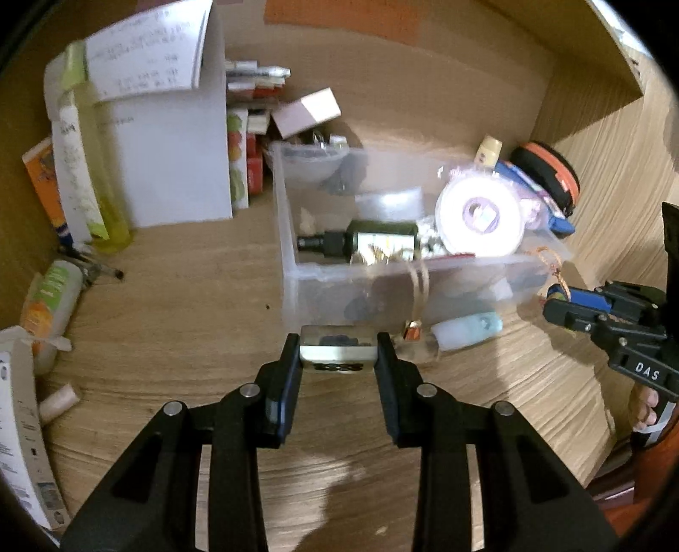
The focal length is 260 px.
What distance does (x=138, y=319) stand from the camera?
15.6cm

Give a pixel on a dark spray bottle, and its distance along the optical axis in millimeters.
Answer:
[361, 240], 187 millimeters

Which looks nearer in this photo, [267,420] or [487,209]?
[267,420]

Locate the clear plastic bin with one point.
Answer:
(288,251)

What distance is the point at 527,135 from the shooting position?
1.253 ft

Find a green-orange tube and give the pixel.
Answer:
[50,302]

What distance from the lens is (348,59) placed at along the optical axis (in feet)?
0.844

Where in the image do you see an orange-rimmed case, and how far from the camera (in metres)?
(548, 174), 0.314 metres

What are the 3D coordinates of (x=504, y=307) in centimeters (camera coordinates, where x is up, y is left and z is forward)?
(-3.0, -15.8, 21.6)

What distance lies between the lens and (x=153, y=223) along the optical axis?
0.747ft

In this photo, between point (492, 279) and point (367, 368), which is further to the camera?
point (492, 279)

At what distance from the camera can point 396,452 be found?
0.127 m

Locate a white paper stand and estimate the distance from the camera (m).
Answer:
(169,161), 0.190 m

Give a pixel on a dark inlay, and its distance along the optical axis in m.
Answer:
(339, 367), 0.110 m

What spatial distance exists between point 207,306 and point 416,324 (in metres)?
0.147

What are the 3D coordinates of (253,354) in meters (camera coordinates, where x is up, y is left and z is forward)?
(-0.051, 0.056, 0.160)

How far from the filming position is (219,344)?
0.159 metres

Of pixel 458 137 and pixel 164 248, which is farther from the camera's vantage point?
pixel 458 137

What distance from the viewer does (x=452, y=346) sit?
0.175 meters

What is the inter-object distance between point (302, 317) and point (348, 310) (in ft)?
0.081

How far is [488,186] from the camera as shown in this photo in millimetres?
160

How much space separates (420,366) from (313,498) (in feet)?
0.367

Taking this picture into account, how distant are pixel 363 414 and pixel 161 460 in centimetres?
12.2
